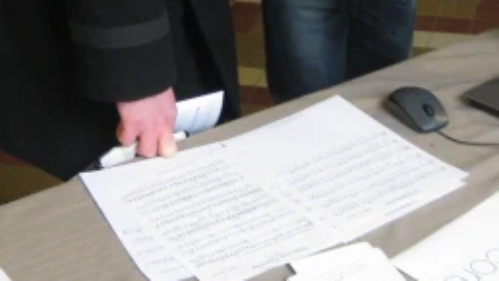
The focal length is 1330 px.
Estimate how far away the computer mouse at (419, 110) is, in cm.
179.5
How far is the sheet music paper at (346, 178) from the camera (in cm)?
170.7
